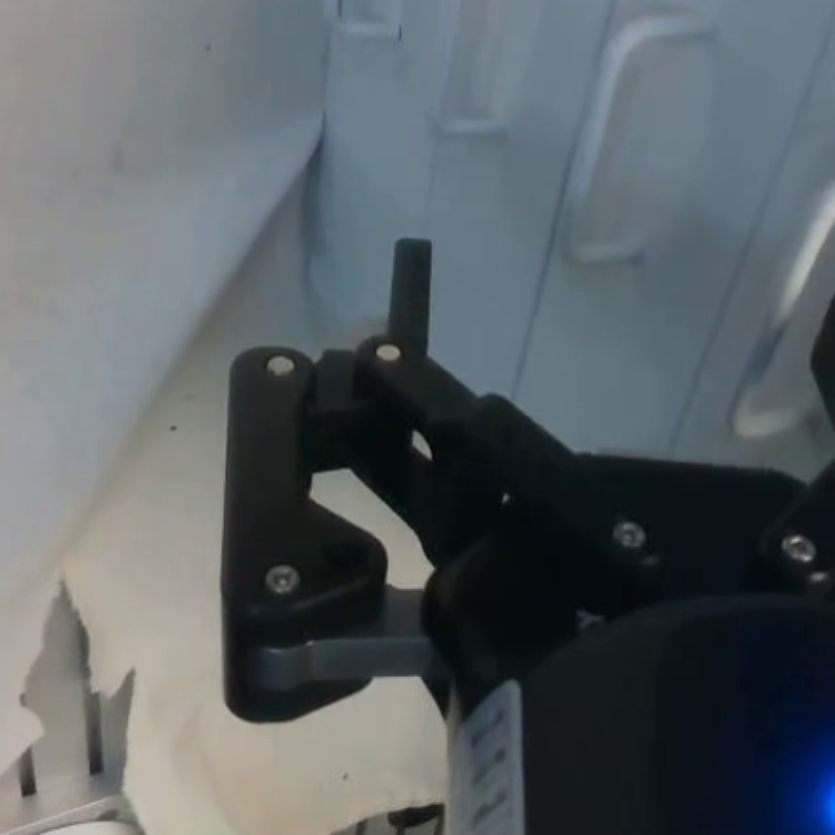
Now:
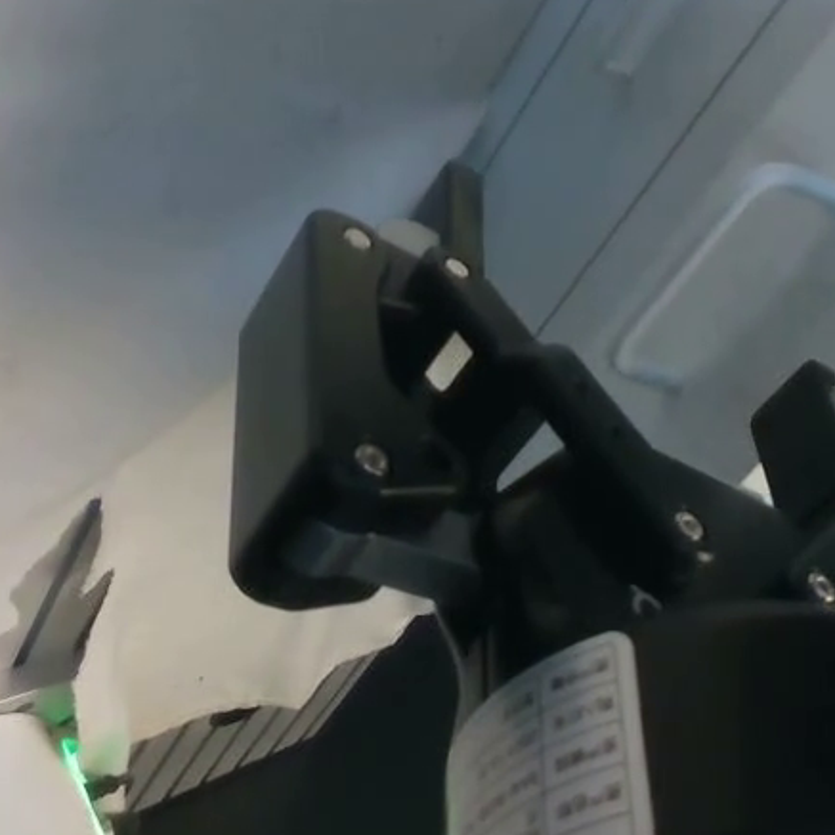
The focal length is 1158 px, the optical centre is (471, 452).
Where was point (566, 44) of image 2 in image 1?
[355, 17]
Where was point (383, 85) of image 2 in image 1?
[163, 112]
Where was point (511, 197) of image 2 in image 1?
[357, 204]
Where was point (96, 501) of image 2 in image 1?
[65, 596]
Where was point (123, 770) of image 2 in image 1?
out of view
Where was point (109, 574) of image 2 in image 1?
[131, 673]
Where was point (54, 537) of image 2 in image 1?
[36, 641]
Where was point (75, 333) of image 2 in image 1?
out of view
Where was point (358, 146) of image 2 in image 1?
[166, 183]
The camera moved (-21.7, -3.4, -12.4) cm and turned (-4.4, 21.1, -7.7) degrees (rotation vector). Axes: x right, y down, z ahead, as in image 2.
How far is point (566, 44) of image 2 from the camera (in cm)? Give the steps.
In image 1: (355, 17)
Lens distortion: small
With the camera's turn undone = (355, 17) rotated by (4.4, -21.1, 7.7) degrees = (-47, -186)
Parallax in x = -47 − 566 = -613 px
Pixels from centre = -47 − 471 = -518 px
Depth = (focal length × move right − pixels from centre × move ahead) ÷ parallax = (1158 × (-21.7) − (-518) × (-12.4)) ÷ (-613) = (-25128.6 − 6423.2) ÷ (-613) = -31551.8 ÷ (-613) = 51.5 cm
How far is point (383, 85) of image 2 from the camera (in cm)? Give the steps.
In image 1: (163, 112)
Lens distortion: small
With the camera's turn undone = (163, 112) rotated by (4.4, -21.1, 7.7) degrees = (-317, -143)
Parallax in x = -317 − 383 = -700 px
Pixels from centre = -317 − 471 = -788 px
Depth = (focal length × move right − pixels from centre × move ahead) ÷ parallax = (1158 × (-21.7) − (-788) × (-12.4)) ÷ (-700) = (-25128.6 − 9771.2) ÷ (-700) = -34899.8 ÷ (-700) = 49.9 cm
